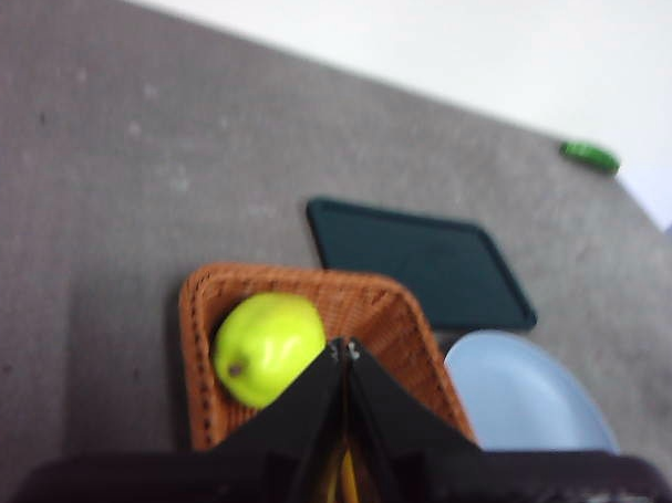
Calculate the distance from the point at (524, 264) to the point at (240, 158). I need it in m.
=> 0.397
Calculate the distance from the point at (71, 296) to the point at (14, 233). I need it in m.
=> 0.066
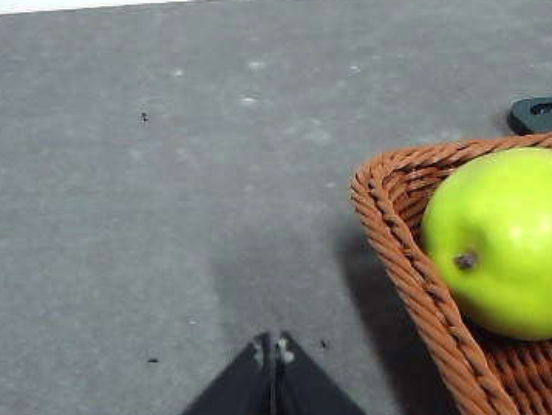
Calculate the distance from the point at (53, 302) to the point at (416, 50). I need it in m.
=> 0.402
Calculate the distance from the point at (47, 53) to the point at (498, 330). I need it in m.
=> 0.495
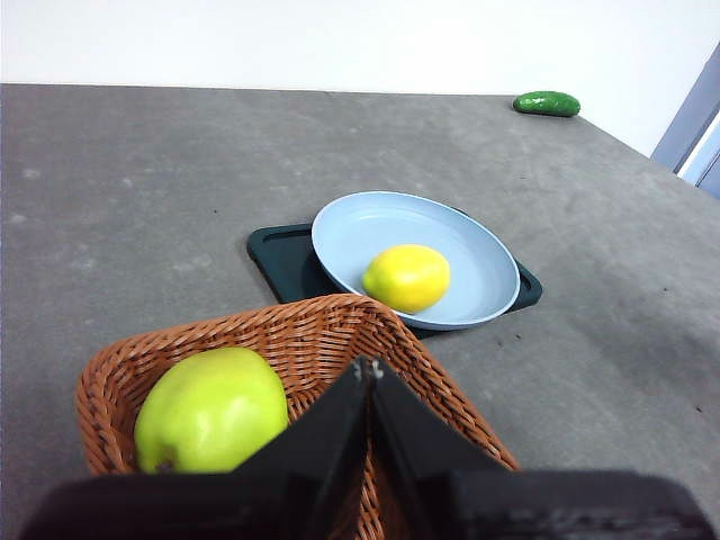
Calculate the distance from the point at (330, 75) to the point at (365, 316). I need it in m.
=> 0.574
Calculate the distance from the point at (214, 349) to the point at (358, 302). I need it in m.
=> 0.110
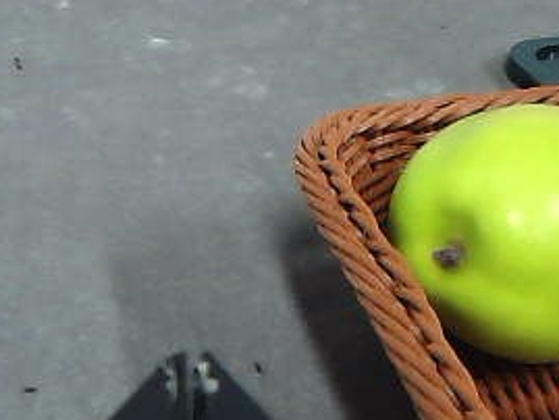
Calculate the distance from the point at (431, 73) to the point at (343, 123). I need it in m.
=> 0.193
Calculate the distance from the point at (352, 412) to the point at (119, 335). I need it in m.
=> 0.083
